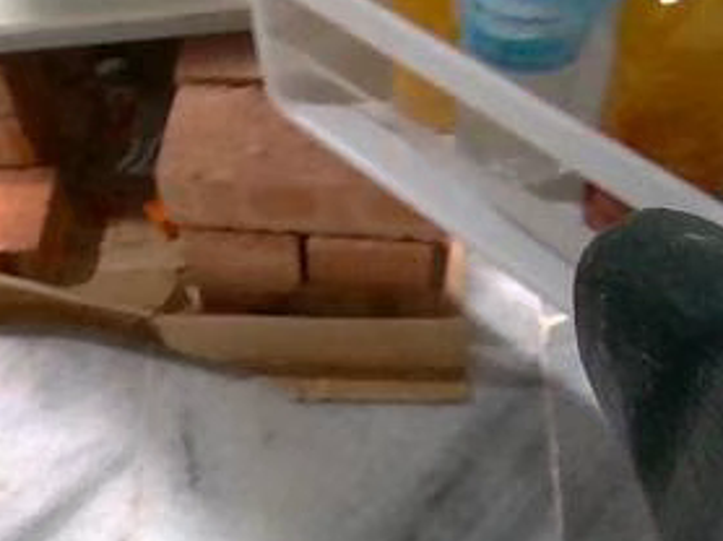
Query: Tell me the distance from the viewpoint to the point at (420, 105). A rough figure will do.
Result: Depth: 0.56 m.
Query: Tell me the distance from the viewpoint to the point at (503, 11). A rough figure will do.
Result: Depth: 0.47 m.
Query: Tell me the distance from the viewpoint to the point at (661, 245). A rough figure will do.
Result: Depth: 0.10 m.
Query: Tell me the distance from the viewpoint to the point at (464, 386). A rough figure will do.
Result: Depth: 0.85 m.
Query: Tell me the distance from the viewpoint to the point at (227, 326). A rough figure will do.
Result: Depth: 0.82 m.
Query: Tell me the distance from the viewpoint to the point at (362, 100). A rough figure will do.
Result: Depth: 0.58 m.
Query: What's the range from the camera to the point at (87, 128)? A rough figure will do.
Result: The depth is 0.96 m.
